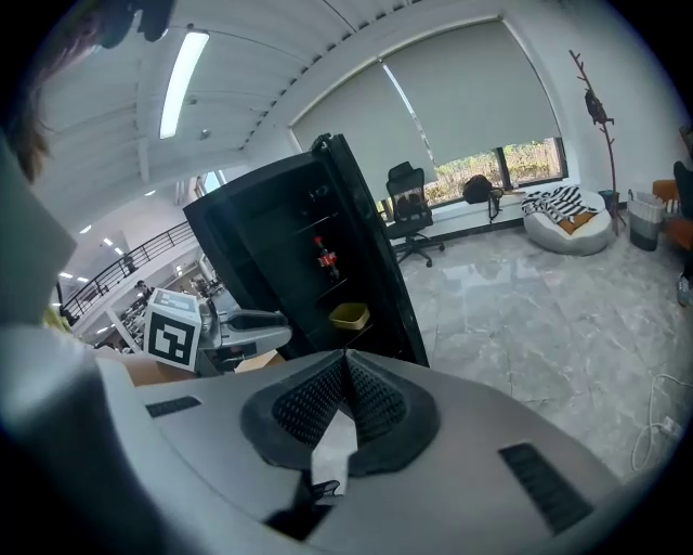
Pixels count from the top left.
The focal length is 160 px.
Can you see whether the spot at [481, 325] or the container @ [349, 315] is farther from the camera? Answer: the spot at [481, 325]
